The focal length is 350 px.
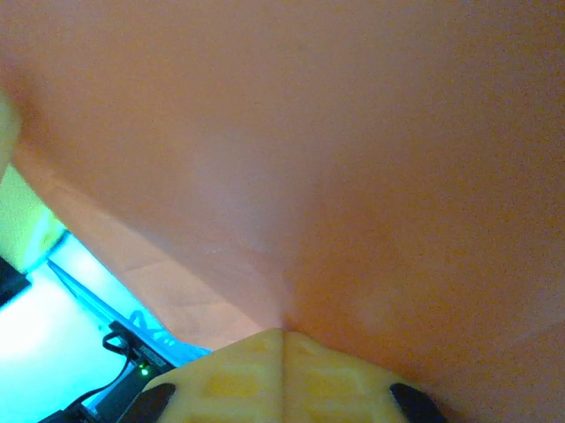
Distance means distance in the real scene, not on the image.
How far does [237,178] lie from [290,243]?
1.7 cm

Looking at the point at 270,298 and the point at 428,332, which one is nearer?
the point at 428,332

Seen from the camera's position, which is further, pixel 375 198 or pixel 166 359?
pixel 166 359

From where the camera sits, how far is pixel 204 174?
0.074 metres

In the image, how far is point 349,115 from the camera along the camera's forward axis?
4.8 centimetres

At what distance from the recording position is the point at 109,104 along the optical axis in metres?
0.079

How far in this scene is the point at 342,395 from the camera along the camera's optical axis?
0.062 m

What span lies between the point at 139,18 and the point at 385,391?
7.9 cm

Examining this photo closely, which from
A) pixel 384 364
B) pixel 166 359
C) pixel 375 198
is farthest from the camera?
pixel 166 359

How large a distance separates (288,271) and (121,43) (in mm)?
57

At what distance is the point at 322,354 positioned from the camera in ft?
0.247

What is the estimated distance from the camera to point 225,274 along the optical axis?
0.314 ft

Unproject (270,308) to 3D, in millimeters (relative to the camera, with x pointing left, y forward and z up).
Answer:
(3, 92, -25)

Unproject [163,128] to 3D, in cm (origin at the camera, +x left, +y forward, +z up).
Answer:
(2.5, 7.3, 1.8)

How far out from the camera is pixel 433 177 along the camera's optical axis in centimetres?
4.6

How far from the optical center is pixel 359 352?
0.256 feet

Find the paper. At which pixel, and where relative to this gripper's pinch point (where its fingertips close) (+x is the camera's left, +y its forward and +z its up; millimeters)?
[353, 176], offset (-10, -40, 42)
